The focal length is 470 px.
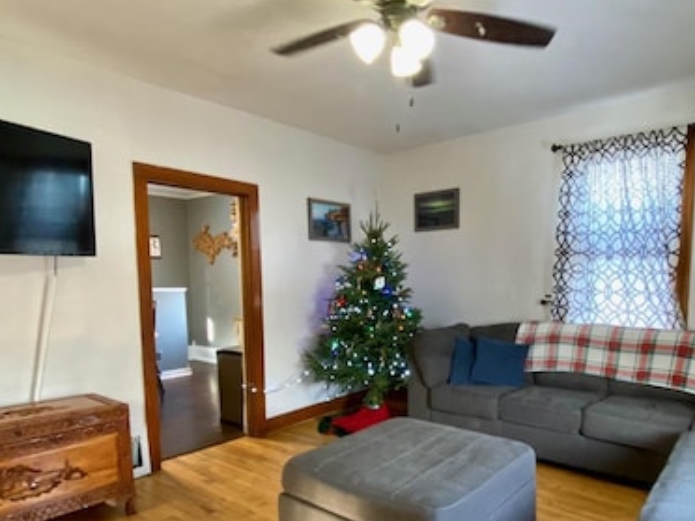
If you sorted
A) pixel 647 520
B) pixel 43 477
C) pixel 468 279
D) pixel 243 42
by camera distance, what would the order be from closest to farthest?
pixel 647 520
pixel 43 477
pixel 243 42
pixel 468 279

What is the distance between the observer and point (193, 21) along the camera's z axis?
267 centimetres

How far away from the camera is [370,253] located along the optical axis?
4.17m

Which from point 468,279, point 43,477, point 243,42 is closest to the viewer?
point 43,477

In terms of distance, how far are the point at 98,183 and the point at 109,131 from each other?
0.34 metres

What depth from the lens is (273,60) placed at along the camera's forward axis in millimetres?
3051

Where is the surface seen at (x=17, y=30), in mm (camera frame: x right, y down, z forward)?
(-1619, -1115, 2888)

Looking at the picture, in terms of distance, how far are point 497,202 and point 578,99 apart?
40.6 inches

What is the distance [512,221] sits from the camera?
405cm

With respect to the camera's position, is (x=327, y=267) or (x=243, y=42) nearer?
(x=243, y=42)

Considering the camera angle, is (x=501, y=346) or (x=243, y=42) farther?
(x=501, y=346)

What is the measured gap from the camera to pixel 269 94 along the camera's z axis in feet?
11.8

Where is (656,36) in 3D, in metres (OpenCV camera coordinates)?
(1.67, -1.18, 2.50)

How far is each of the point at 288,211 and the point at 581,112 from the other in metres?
2.51

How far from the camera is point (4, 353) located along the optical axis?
9.27 feet

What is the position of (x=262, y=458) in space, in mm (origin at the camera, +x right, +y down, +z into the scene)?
(-587, 1443, 3343)

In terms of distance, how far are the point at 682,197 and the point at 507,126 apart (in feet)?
5.08

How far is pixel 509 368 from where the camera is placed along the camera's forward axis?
337 centimetres

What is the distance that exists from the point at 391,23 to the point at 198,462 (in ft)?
9.68

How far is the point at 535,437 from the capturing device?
2869 millimetres

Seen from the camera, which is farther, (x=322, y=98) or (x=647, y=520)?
(x=322, y=98)

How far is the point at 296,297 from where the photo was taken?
428 cm

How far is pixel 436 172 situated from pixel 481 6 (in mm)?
2345
